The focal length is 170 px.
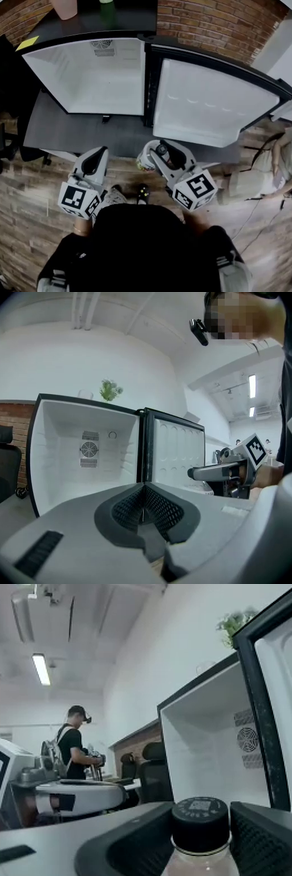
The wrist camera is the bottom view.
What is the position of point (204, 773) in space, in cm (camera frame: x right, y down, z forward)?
(21.1, 16.5, 59.5)

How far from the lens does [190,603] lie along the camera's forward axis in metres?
1.155

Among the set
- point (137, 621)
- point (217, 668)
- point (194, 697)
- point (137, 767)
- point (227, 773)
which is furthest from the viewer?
point (137, 767)

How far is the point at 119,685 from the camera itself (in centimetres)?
322.8

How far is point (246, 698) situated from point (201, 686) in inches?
7.21

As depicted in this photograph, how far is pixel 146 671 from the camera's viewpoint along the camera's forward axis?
2.028 meters

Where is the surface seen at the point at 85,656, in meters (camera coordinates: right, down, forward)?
(-1.364, -1.531, 3.544)

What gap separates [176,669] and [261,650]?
1.298 m

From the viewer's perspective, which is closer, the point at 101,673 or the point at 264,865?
the point at 264,865

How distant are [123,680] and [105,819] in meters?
3.094

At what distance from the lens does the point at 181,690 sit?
0.467 metres

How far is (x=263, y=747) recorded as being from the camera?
18.6 centimetres

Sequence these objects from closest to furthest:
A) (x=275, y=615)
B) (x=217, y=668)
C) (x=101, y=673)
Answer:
(x=275, y=615) < (x=217, y=668) < (x=101, y=673)

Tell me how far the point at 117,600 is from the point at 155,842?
2.786m

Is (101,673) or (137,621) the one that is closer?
(137,621)

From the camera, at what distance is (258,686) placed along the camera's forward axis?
7.26 inches

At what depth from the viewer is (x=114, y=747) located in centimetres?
444.0

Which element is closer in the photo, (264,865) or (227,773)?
(264,865)

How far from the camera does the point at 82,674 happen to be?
429.0 centimetres

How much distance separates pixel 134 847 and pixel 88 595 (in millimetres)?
2995

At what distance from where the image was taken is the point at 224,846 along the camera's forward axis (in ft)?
0.276

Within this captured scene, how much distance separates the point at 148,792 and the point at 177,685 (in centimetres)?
92.6

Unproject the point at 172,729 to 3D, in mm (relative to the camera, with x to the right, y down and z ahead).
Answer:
(90, -1, 592)
